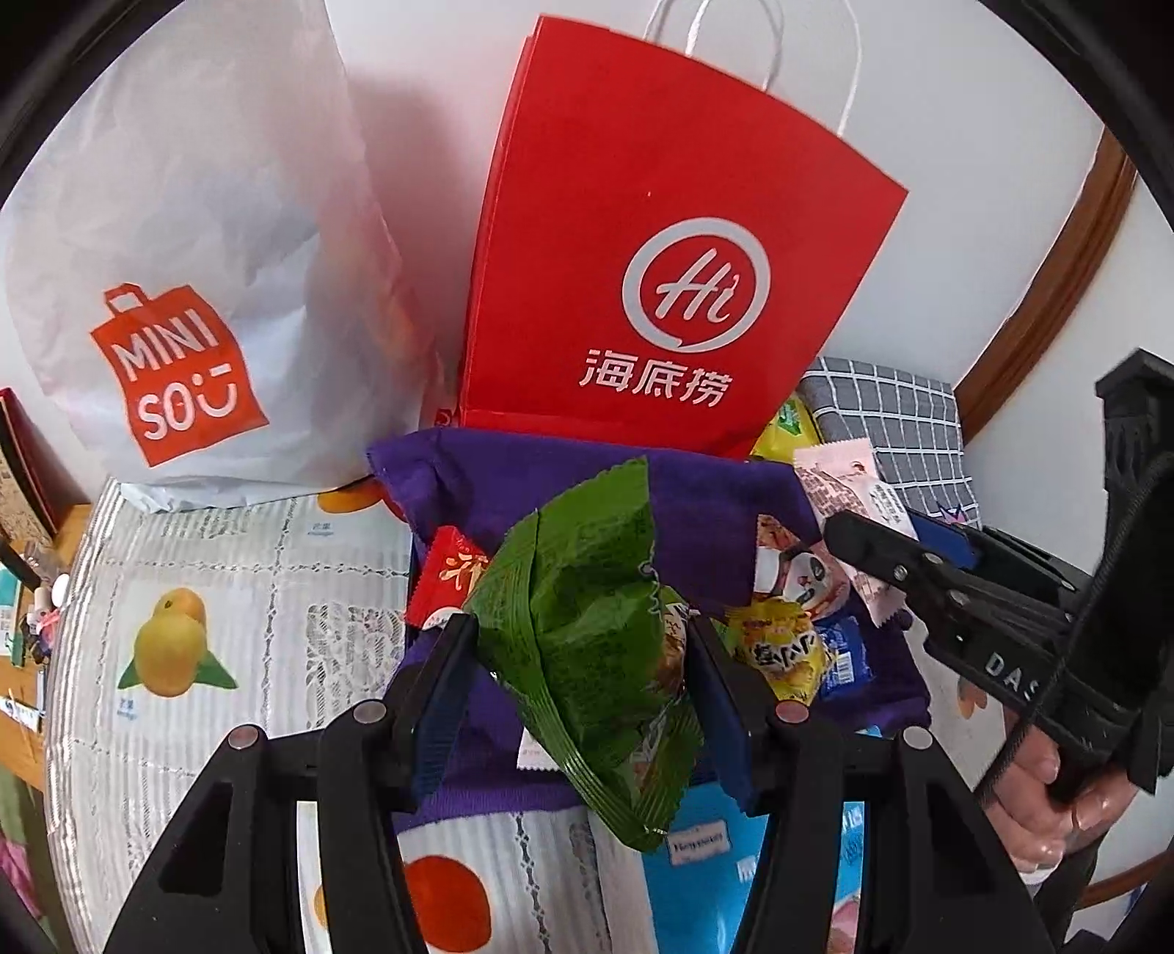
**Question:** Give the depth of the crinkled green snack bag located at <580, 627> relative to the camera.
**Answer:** Approx. 0.097 metres.

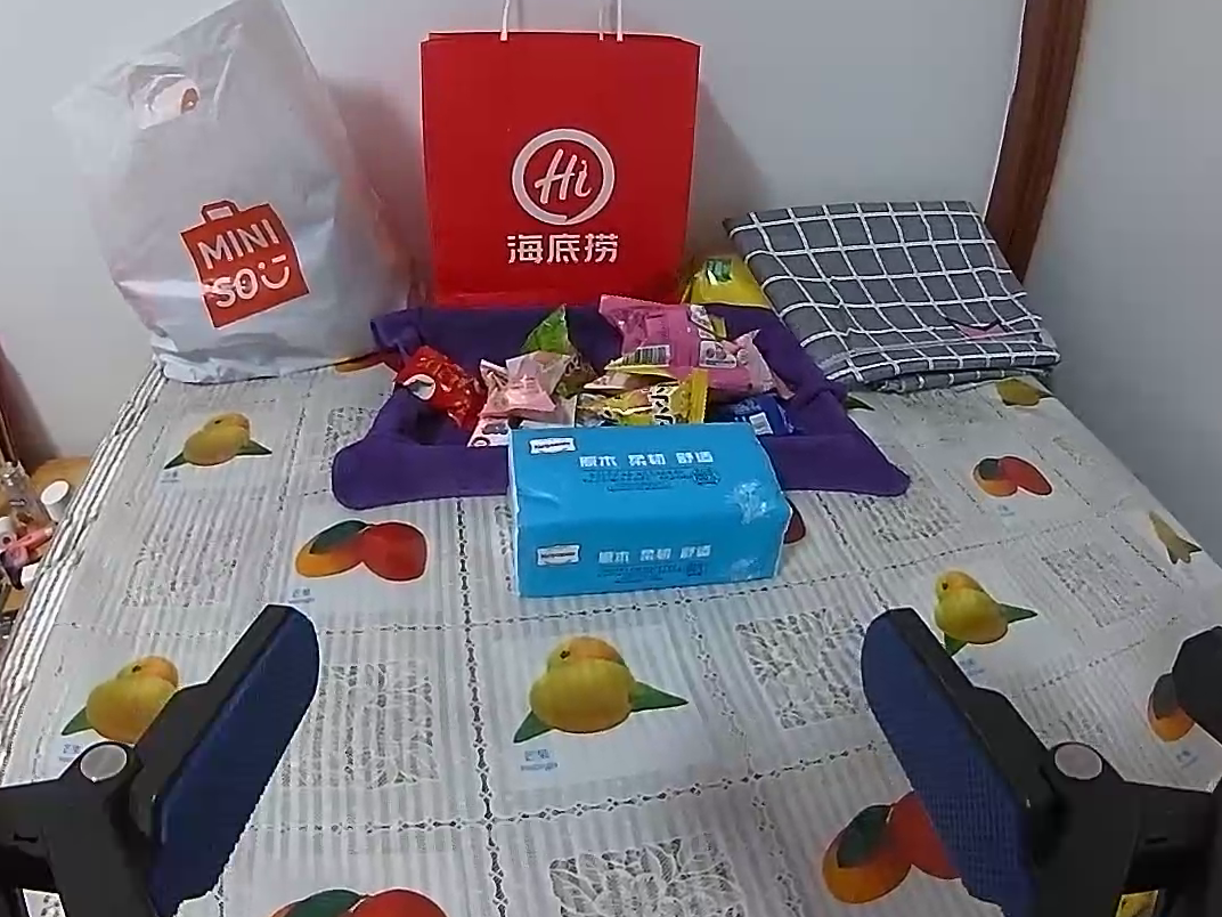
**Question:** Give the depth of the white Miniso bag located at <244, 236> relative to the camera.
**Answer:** Approx. 0.497 metres.

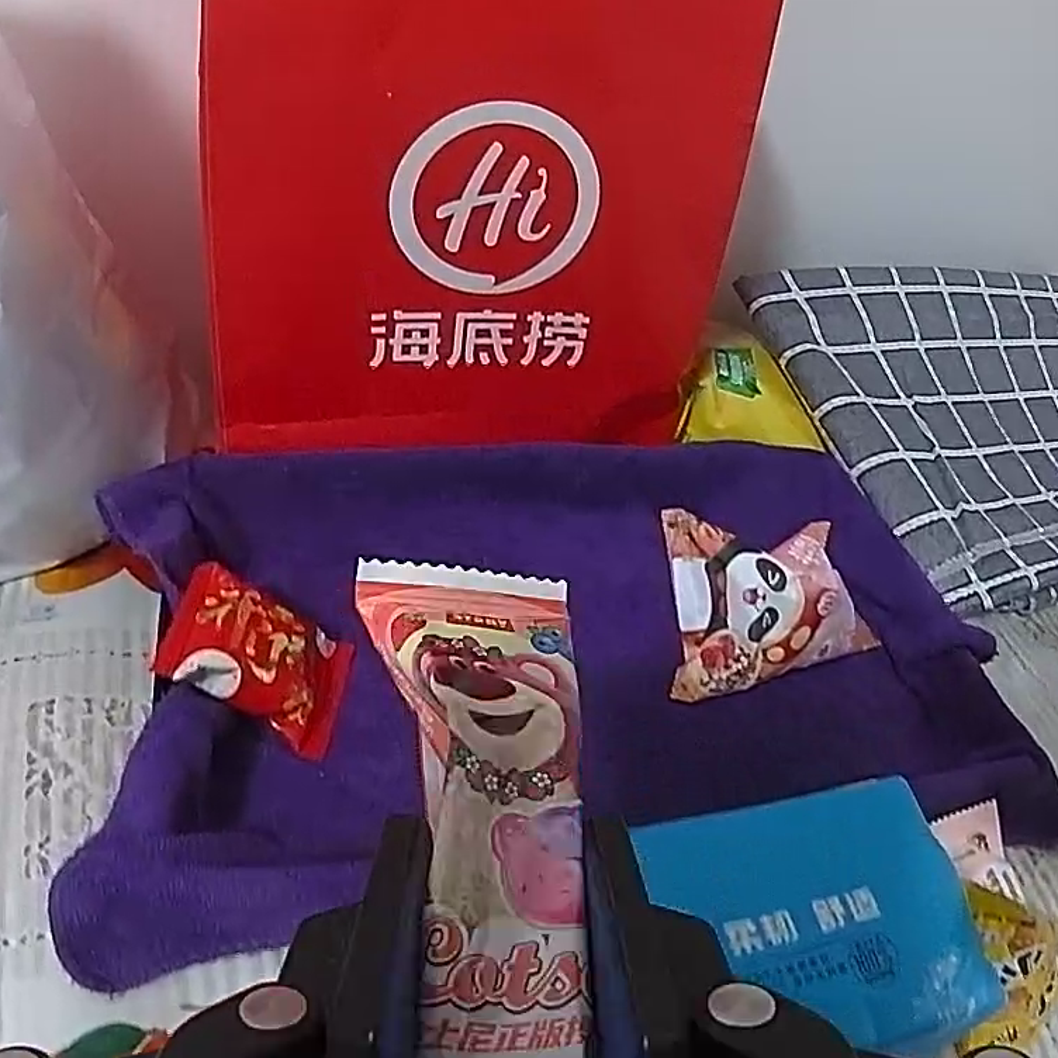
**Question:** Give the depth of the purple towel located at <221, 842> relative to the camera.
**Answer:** Approx. 0.247 metres.

